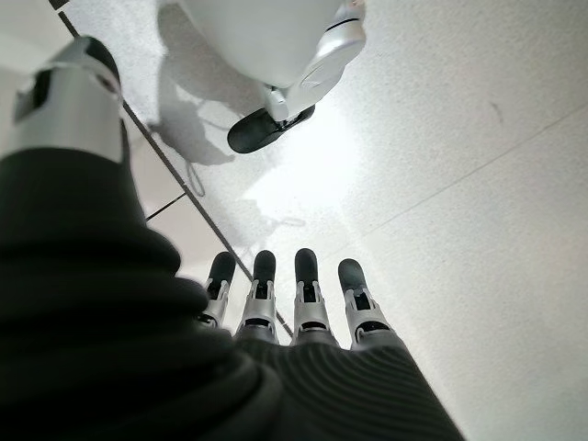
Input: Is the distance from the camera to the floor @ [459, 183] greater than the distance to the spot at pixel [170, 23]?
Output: Yes
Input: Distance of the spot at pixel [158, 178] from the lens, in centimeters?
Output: About 43.6 centimeters from the camera.
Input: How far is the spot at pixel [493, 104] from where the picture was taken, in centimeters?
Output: Close to 60.8 centimeters.
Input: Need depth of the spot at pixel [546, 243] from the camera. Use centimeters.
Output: The spot at pixel [546, 243] sits about 68.6 centimeters away.
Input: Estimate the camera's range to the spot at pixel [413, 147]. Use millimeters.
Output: It's about 615 millimeters away.
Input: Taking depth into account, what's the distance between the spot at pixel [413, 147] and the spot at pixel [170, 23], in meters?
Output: Roughly 0.530 meters in a straight line.
